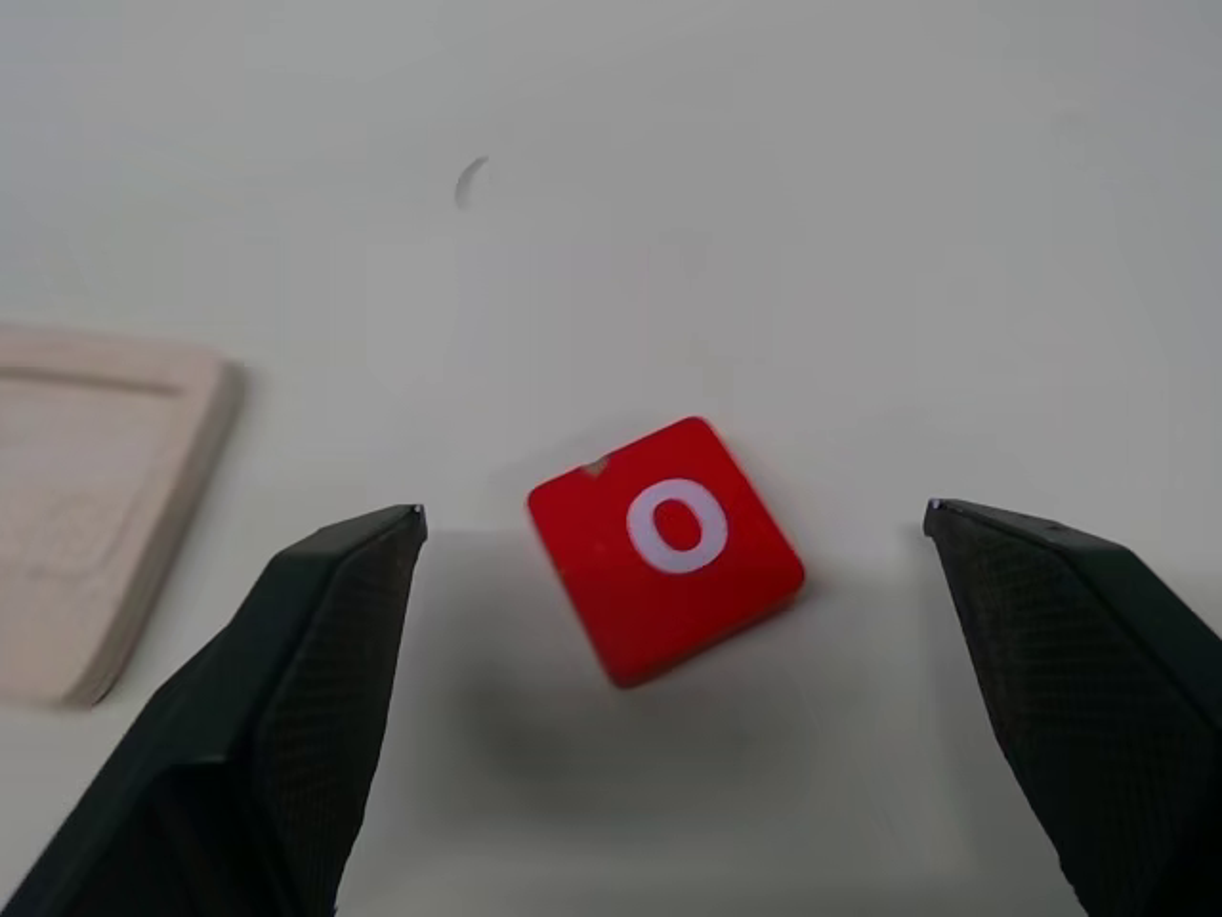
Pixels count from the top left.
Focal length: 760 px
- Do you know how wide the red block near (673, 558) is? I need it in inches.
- Approximately 1.2 inches.
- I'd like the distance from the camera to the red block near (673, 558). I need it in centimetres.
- Approximately 10.6 centimetres.
